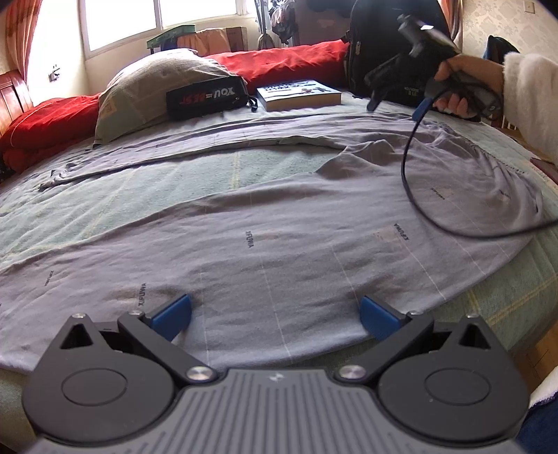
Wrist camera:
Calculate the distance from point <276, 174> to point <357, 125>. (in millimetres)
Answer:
My estimate is 209mm.
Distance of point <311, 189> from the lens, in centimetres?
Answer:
Estimated at 23.6cm.
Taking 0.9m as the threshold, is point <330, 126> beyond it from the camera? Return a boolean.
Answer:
false
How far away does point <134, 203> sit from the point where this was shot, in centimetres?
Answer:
I'd estimate 25.6cm.
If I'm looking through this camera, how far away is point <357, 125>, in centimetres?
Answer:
That's 38.4cm.
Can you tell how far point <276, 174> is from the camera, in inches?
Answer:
Approximately 10.7in.
